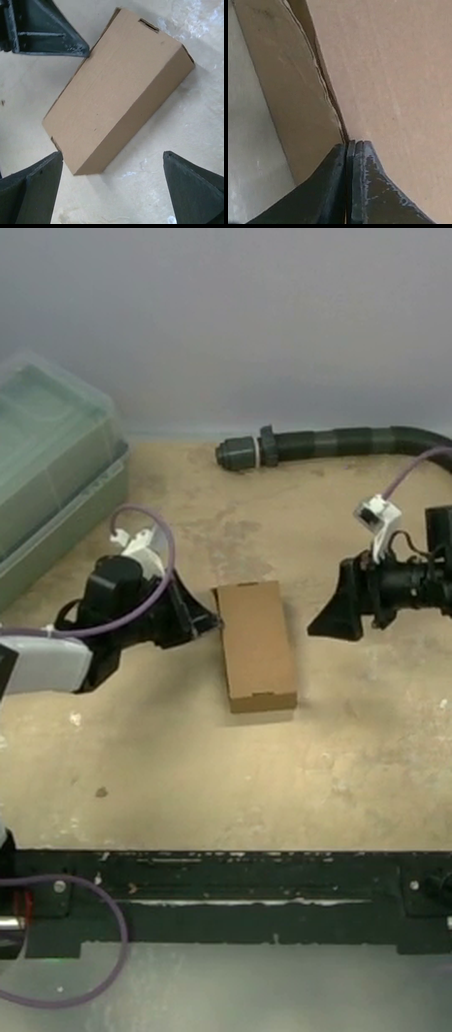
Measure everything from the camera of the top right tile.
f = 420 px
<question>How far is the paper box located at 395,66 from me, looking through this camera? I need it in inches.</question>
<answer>6.5 inches</answer>
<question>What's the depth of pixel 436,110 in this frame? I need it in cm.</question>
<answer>18.4 centimeters</answer>
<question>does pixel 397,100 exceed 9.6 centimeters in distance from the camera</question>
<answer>yep</answer>
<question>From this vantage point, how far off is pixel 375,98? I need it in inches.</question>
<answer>6.3 inches</answer>
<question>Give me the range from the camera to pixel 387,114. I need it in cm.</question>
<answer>16.4 centimeters</answer>
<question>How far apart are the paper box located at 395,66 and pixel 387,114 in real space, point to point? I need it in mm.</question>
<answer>20 millimeters</answer>
